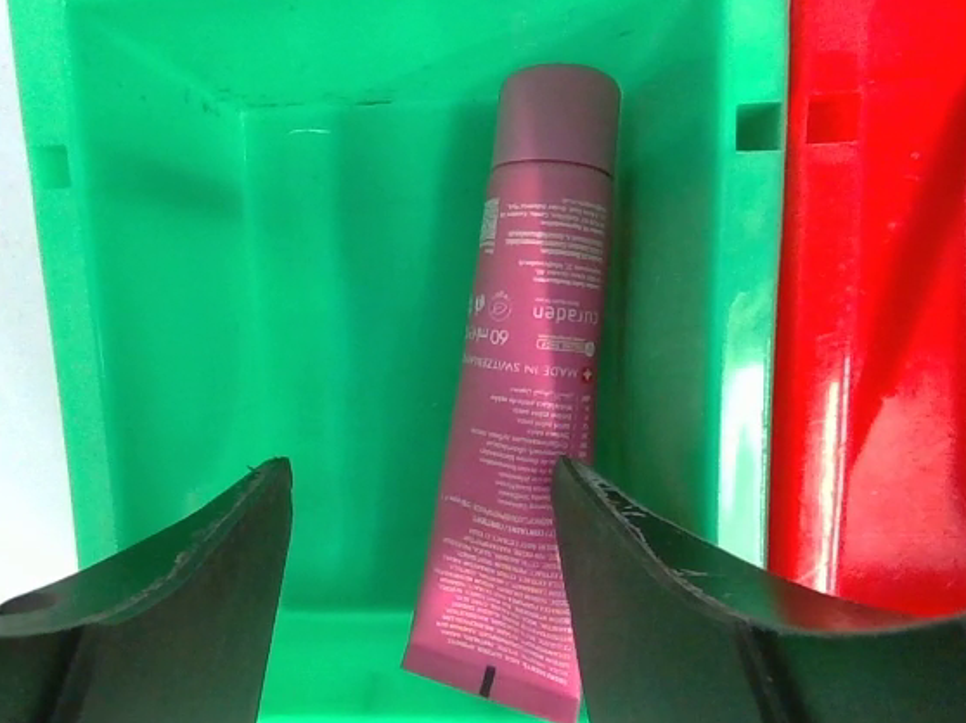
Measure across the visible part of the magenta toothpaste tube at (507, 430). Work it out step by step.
Actual size: about 14.5 cm
Edges: (490, 699), (532, 68)
Size in the image = sqrt((532 - 490)^2 + (699 - 68)^2) = 632 px
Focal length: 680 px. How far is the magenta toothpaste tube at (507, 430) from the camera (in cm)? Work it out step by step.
Depth = focal length * actual size / size in the image = 680 * 14.5 / 632 = 15.6 cm
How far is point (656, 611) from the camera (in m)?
0.084
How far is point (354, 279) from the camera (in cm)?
18.8
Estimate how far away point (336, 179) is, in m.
0.182
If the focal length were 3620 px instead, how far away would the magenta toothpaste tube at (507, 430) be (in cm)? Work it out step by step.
Depth = focal length * actual size / size in the image = 3620 * 14.5 / 632 = 83.1 cm
